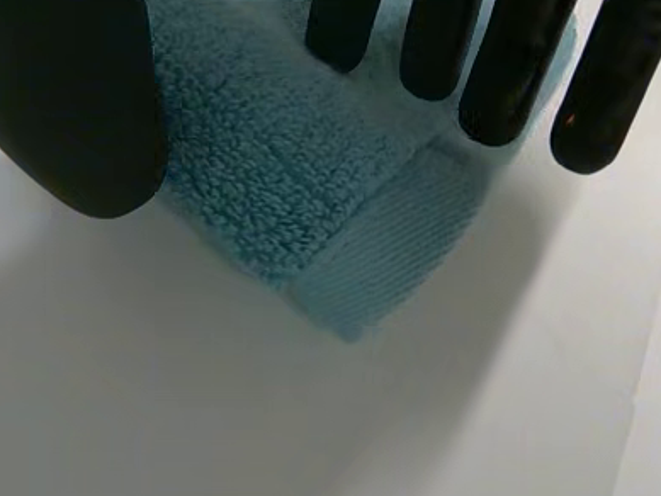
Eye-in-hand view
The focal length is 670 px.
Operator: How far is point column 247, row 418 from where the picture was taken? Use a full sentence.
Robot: Point column 247, row 418 sits 119 millimeters from the camera.
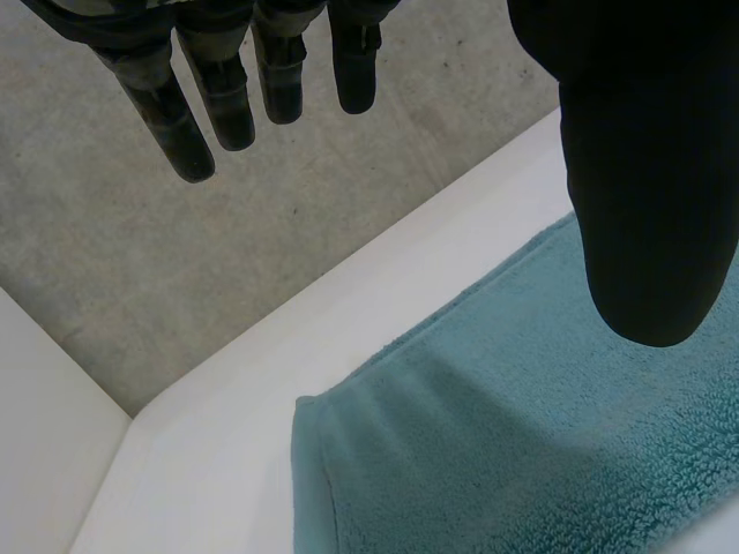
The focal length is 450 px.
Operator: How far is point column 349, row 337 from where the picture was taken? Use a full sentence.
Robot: Point column 349, row 337 sits 419 millimeters from the camera.
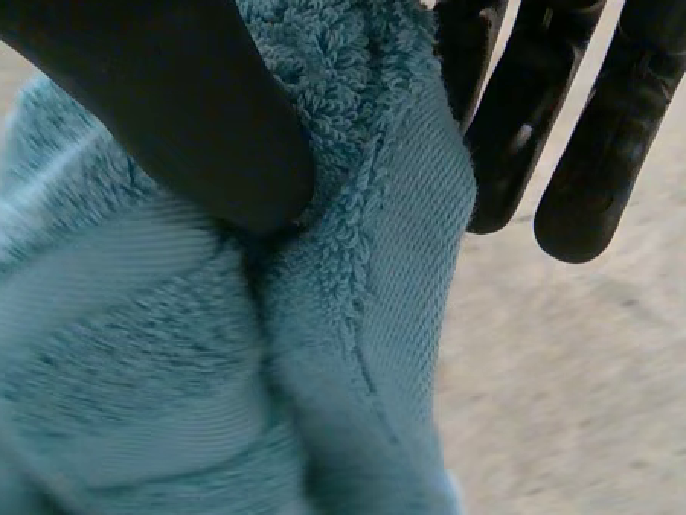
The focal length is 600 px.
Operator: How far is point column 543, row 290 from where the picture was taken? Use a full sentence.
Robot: Point column 543, row 290 sits 567 millimeters from the camera.
